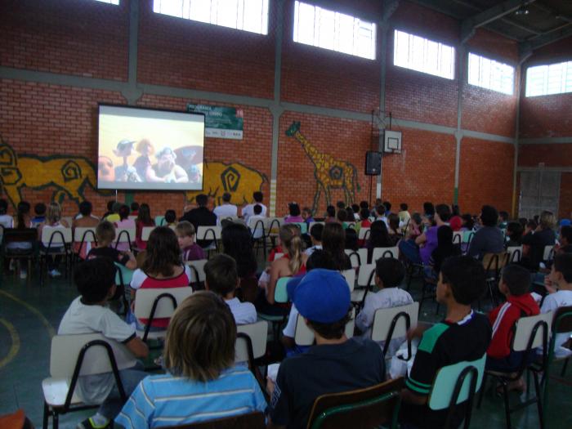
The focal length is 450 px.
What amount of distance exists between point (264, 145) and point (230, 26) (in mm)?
2629

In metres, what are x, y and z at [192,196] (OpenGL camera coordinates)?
(-1.97, 0.38, -9.50)

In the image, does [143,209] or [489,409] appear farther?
[143,209]

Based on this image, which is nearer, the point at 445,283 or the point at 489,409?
the point at 445,283

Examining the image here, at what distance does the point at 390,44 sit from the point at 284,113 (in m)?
4.00

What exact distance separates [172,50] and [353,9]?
16.5 ft

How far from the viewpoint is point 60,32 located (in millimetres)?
7914

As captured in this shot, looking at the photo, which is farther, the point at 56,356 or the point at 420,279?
the point at 420,279

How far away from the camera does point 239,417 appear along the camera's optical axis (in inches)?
55.5

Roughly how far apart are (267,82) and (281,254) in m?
6.84

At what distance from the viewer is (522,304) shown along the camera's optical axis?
9.73 ft

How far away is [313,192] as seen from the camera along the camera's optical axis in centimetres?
1134

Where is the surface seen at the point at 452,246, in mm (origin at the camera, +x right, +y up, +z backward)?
(2023, -388, -5492)

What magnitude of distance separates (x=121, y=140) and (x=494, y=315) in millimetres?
7429

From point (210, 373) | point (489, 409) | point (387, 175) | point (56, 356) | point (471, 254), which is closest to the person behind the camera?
point (210, 373)

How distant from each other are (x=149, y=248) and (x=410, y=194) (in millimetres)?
10952

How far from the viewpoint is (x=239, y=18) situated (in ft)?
32.2

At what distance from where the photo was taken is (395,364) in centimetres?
248

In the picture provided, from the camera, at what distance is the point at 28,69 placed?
7.68m

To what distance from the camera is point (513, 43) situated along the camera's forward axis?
15578mm

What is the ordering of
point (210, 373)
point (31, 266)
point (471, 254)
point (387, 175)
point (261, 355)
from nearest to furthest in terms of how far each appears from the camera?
point (210, 373) → point (261, 355) → point (471, 254) → point (31, 266) → point (387, 175)

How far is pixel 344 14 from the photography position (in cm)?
1135

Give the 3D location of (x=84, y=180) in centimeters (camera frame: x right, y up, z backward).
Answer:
(-374, 62, -838)
